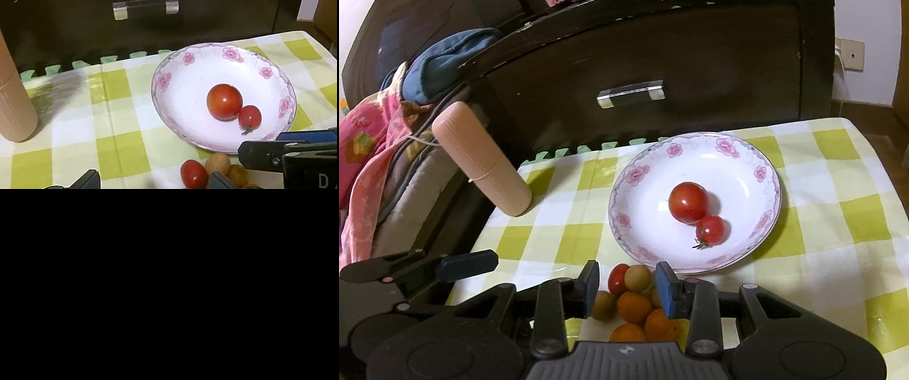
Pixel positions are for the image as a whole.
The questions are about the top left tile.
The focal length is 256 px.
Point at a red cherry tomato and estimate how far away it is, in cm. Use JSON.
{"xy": [193, 174], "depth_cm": 25.2}
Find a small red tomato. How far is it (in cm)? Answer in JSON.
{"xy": [250, 116], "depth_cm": 28.5}
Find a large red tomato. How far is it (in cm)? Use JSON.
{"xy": [224, 102], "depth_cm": 28.6}
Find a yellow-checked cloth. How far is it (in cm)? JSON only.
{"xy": [88, 133], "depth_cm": 31.2}
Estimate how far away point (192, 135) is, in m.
0.29
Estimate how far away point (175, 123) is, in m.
0.29
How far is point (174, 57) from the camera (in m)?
0.35
